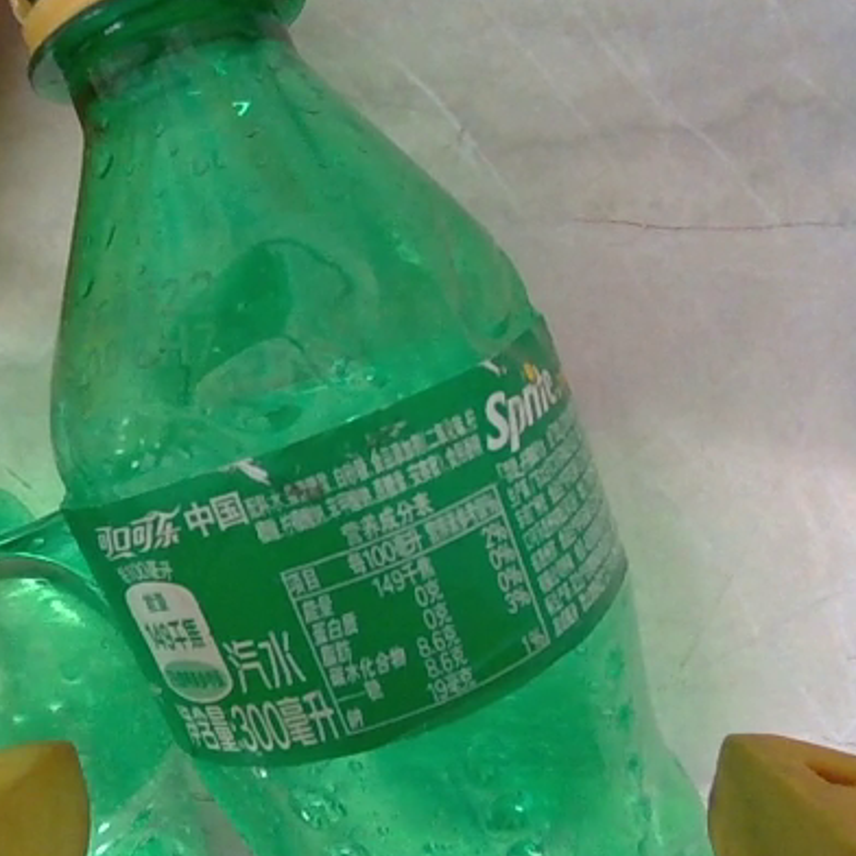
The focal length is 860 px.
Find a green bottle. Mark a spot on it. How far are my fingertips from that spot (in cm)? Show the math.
Where the fingertips would meet: at (396, 787), depth ≈ 9.3 cm
Green bottle: at (337, 509), depth ≈ 7.8 cm
Forward = object depth - fingertip depth = 7.8 - 9.3 = -1.5 cm
Right of the fingertips ≈ -0.6 cm
Down from the fingertips ≈ -3.1 cm
Total distance = √(forward² + right² + down²) = √((-1.5)² + (-0.6)² + (-3.1)²) = 3.5 cm
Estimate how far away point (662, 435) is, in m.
0.135
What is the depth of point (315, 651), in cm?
8.1
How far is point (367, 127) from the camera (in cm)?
9.2
